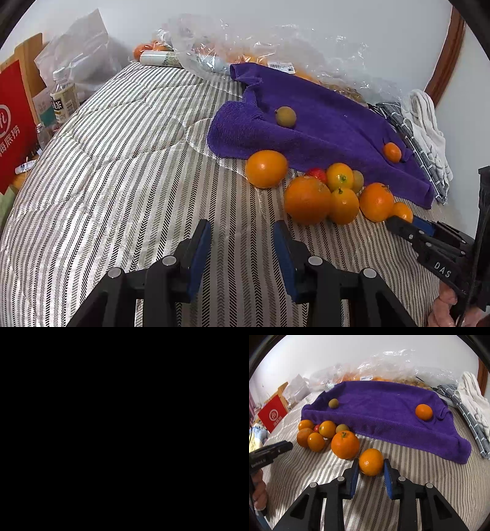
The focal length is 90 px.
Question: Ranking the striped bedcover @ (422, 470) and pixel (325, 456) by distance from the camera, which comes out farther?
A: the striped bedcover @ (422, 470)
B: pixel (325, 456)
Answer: B

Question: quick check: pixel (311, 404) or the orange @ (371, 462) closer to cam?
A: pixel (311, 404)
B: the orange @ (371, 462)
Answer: B

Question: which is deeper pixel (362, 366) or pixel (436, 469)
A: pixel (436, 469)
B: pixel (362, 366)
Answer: B

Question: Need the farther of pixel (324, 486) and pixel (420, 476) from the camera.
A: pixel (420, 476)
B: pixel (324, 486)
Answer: A

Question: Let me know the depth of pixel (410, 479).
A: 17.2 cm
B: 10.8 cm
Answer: B

